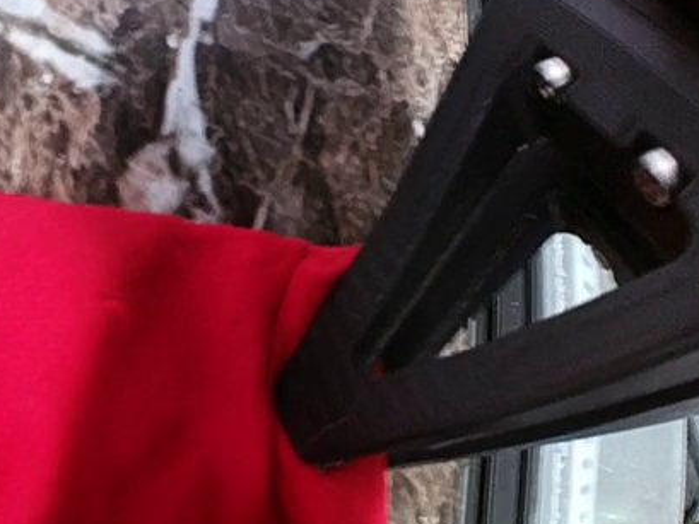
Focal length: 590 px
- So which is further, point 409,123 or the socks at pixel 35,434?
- point 409,123
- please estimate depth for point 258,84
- 4.0 in
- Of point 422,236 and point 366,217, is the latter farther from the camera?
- yes
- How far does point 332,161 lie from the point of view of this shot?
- 4.5 in
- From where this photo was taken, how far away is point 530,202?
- 3.6 in
